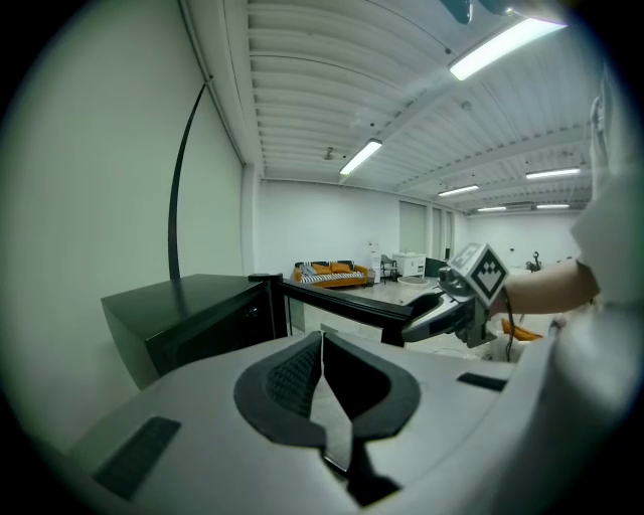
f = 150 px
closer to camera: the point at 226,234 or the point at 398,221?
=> point at 226,234
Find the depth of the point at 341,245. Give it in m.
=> 4.20
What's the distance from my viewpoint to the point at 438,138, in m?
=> 1.78
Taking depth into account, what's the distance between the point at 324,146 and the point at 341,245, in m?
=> 2.51
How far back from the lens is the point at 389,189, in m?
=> 4.30
